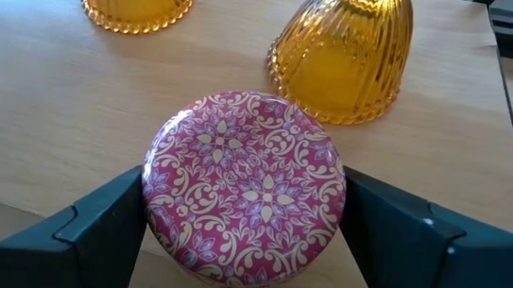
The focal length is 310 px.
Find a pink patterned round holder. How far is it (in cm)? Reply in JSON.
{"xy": [243, 177], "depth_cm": 8.4}
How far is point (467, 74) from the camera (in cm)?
16.9
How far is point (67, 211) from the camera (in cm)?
7.0
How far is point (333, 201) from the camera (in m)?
0.08
